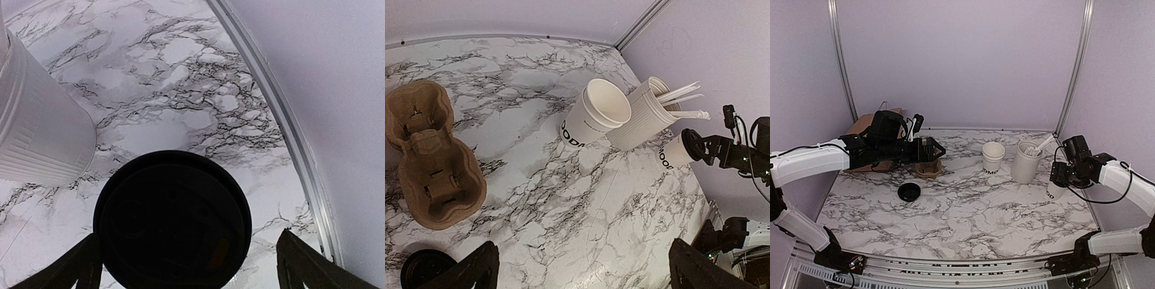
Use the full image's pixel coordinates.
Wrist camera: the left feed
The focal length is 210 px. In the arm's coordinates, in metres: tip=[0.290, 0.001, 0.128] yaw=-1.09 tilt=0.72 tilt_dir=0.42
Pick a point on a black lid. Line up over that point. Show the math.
Black lid: at (172, 220)
Where the gripper would land: (189, 248)
Offset right in the picture: about -0.008 m
Offset up in the picture: about 0.014 m
Picture right, in the arm's axes = (cos(yaw), sin(yaw)) = (cos(-1.09), sin(-1.09)) = (0.462, -0.887)
Picture up, in the arm's axes = (-sin(yaw), cos(yaw)) = (0.887, 0.462)
Move = offset right * picture right + offset up * picture up = -0.008 * (0.462, -0.887) + 0.014 * (0.887, 0.462) = (0.009, 0.014) m
Target = tip + move = (0.290, 0.001) + (0.009, 0.014) = (0.299, 0.015) m
Distance to move = sqrt(0.009^2 + 0.014^2) = 0.017 m
Lined up to begin with (within 0.02 m)? 0.017 < 0.02, so yes
